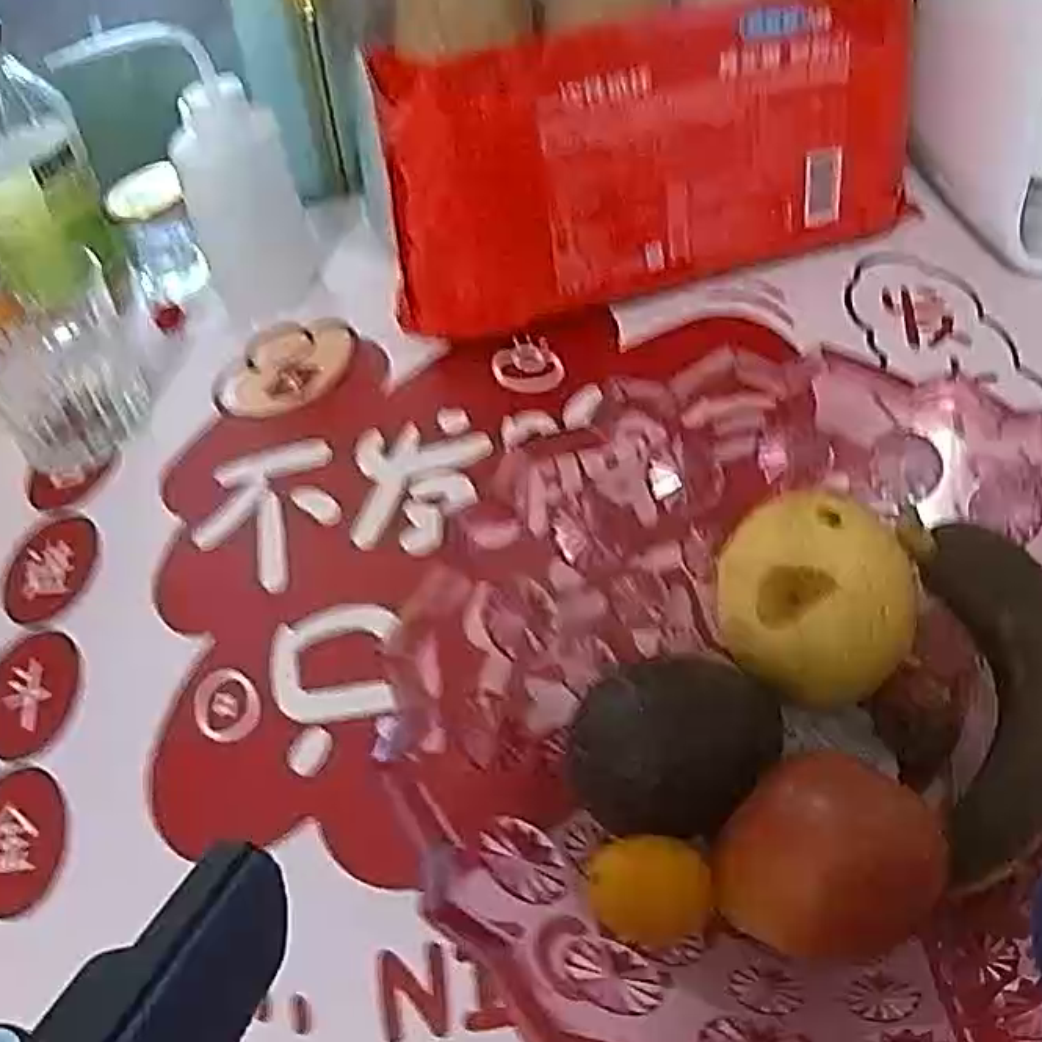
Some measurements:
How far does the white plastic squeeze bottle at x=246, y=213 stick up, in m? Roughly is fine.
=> 0.12 m
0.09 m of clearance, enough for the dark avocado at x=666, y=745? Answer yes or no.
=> yes
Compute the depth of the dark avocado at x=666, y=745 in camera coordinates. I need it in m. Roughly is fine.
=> 0.27 m
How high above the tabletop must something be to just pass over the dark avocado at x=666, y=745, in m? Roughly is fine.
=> 0.06 m
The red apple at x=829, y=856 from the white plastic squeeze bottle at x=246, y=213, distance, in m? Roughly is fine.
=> 0.42 m
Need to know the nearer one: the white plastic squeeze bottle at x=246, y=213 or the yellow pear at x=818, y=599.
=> the yellow pear
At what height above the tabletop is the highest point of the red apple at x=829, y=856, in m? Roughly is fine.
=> 0.07 m
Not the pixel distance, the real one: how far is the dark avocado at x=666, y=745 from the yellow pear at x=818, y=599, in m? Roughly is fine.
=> 0.07 m
